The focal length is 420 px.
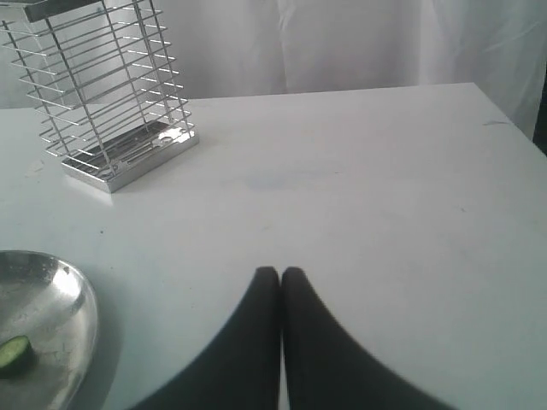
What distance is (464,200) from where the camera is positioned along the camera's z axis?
428 millimetres

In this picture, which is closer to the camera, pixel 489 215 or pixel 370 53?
pixel 489 215

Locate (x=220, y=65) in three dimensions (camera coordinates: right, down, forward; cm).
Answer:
(-9.6, -22.6, 79.0)

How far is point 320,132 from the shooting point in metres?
0.59

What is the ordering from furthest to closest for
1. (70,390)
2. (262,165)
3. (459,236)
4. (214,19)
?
1. (214,19)
2. (262,165)
3. (459,236)
4. (70,390)

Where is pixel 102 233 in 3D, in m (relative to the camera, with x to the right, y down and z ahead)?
(-0.173, 0.048, 0.431)

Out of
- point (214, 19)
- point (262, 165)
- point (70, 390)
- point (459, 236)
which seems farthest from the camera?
point (214, 19)

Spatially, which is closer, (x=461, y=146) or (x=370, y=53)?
(x=461, y=146)

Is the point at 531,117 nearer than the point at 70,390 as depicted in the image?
No

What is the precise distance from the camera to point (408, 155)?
0.52 m

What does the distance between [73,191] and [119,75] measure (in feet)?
1.25

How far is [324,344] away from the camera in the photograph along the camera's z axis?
79mm

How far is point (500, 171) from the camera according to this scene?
0.47 metres

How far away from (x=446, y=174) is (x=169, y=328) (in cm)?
33.2

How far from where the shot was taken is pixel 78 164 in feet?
1.81

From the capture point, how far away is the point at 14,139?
0.66m

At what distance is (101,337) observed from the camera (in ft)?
1.04

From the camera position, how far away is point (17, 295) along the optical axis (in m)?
0.35

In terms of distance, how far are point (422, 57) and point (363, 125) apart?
248 mm

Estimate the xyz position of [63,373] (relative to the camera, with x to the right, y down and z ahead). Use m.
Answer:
(-0.141, 0.127, 0.288)

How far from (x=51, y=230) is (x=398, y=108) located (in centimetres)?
48.9

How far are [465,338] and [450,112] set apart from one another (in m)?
0.40

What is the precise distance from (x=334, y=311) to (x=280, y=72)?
21.96 inches
